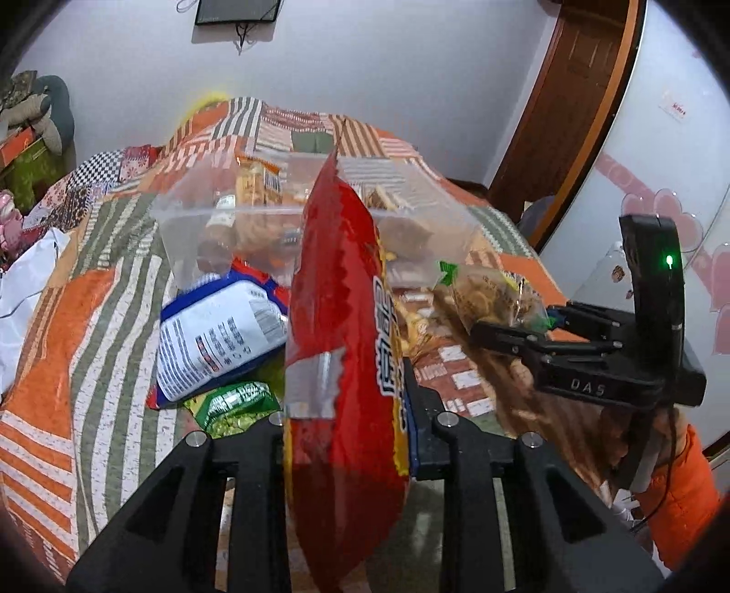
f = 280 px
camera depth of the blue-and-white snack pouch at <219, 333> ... 5.1 in
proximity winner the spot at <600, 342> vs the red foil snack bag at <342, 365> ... the red foil snack bag at <342, 365>
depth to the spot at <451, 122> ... 64.3 in
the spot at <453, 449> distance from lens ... 2.7 in
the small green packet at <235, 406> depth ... 5.1 in
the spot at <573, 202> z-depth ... 39.3 in
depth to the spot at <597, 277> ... 27.0 in
